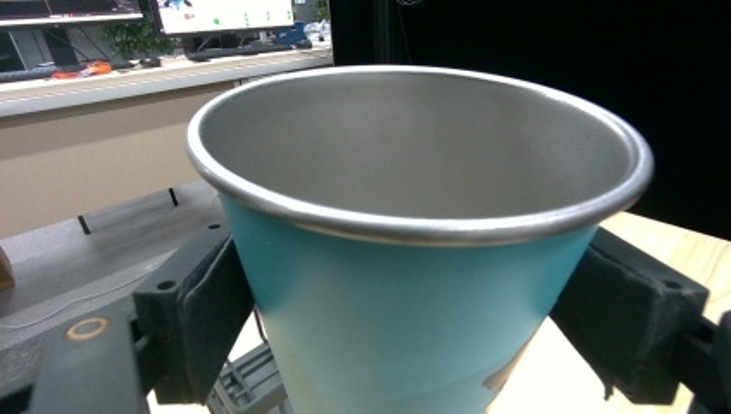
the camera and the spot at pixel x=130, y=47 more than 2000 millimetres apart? Yes
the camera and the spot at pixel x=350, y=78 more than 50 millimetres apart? Yes
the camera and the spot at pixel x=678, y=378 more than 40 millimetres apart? Yes
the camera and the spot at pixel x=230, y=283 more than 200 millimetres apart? No
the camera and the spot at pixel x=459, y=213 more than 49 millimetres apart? Yes
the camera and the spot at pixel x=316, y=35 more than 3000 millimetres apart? No
